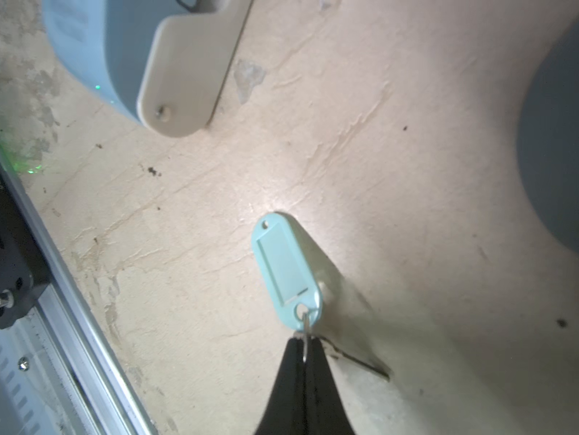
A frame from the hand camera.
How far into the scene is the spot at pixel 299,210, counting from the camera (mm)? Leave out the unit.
108
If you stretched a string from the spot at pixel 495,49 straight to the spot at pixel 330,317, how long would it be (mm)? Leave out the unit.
109
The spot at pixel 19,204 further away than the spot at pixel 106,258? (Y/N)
Y
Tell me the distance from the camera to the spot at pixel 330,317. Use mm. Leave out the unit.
107
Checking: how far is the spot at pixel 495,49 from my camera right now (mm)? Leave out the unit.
76
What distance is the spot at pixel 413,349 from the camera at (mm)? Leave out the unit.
95
